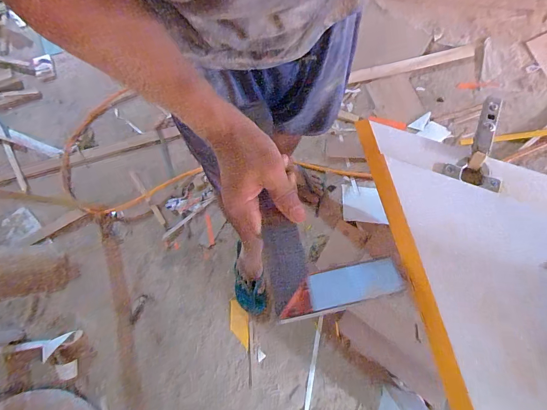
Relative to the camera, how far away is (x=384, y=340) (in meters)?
1.013

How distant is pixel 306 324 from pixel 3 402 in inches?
40.57

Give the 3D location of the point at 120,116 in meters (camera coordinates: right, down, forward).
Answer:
(-0.595, -0.348, 1.330)

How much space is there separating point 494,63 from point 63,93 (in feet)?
5.801

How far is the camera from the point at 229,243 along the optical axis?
118.2 cm

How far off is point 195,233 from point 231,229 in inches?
5.14

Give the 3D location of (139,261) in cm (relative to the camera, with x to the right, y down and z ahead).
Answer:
(-47.1, 20.2, 120.3)

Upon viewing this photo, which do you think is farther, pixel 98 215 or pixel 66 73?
pixel 66 73

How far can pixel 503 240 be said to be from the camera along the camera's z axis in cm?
30.1

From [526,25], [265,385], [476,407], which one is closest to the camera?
[476,407]

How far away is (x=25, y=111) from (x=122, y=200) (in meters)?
0.565

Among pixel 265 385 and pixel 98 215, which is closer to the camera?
pixel 265 385

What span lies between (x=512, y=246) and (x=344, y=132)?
1028 millimetres

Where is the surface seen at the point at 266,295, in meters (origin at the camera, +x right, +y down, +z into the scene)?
(-0.019, 0.309, 1.107)

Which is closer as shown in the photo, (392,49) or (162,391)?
(162,391)

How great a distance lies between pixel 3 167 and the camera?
4.565ft

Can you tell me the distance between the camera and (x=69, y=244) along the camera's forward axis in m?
1.285

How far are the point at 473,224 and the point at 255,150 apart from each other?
0.235m

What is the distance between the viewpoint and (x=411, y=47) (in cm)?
133.3

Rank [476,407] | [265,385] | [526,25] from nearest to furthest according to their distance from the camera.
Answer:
[476,407]
[265,385]
[526,25]

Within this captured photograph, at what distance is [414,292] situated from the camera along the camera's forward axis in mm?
308

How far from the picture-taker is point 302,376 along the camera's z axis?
3.485 feet

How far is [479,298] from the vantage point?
0.287 m
